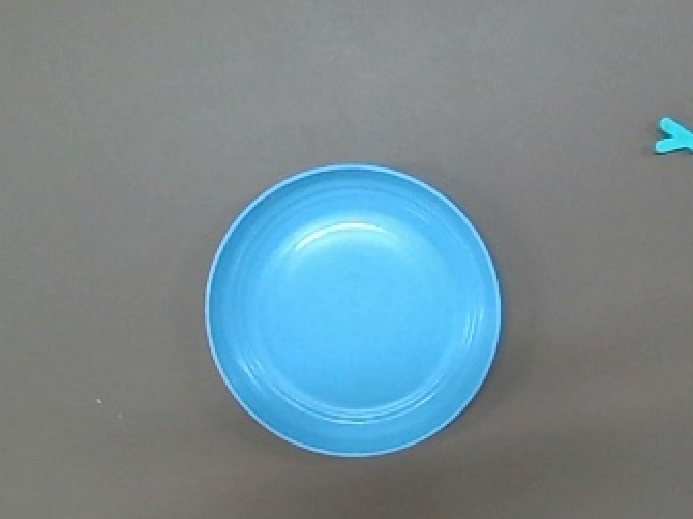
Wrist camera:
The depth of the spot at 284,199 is 0.541 metres.
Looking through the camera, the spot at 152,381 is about 0.573 metres away.
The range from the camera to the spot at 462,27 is 0.543 metres.
